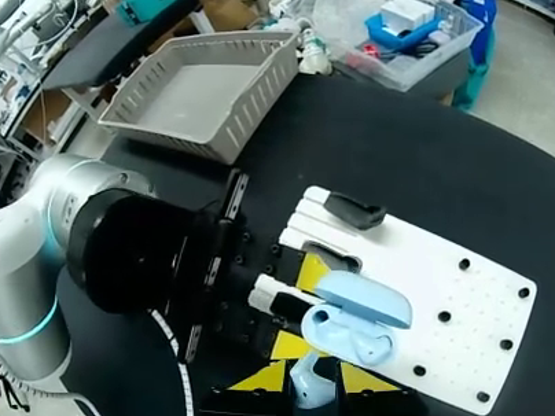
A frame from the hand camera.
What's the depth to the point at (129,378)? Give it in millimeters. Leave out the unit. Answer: 330
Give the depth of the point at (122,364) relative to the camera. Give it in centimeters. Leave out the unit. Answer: 34
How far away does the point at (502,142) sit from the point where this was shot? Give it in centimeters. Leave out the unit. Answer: 31
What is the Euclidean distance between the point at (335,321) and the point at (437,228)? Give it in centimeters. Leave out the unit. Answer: 22
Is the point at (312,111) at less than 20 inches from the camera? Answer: yes
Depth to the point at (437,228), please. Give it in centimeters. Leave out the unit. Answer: 29
